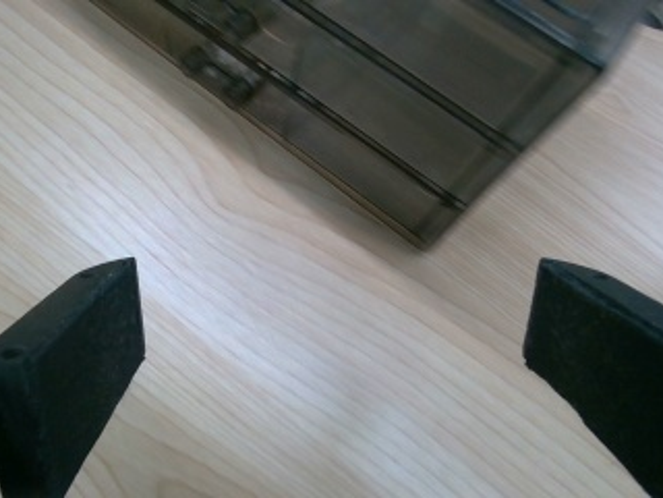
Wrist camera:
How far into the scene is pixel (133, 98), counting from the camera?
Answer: Approximately 20.1 centimeters.
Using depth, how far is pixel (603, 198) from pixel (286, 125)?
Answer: 15.8 centimeters or so.
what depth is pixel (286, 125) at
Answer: Looks like 19.3 centimeters.
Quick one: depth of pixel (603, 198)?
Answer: About 22.9 centimeters from the camera.
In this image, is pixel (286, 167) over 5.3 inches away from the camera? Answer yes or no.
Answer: yes
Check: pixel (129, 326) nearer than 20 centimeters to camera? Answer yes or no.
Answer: yes
